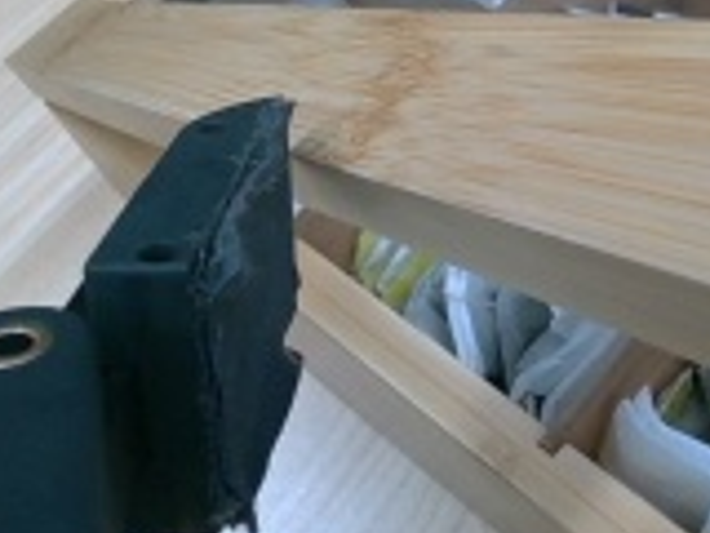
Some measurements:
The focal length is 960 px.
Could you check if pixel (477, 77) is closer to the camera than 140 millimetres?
yes
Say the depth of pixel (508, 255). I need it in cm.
9.5
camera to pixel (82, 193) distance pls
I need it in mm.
320
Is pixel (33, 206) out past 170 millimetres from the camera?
yes
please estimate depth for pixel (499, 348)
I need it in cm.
19.9
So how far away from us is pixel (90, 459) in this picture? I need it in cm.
6.6
